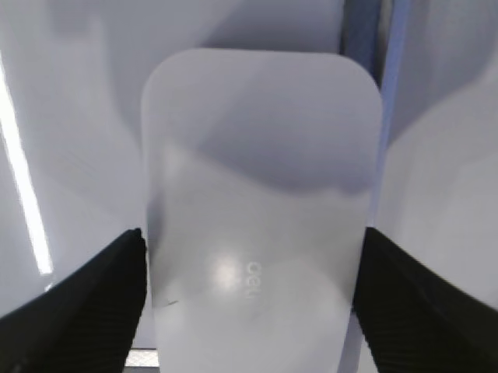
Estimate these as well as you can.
the eraser range from camera (cm): 10.5
Gripper-view vertical move to the eraser: up
TCP lateral offset to the eraser (cm): right by 0.3
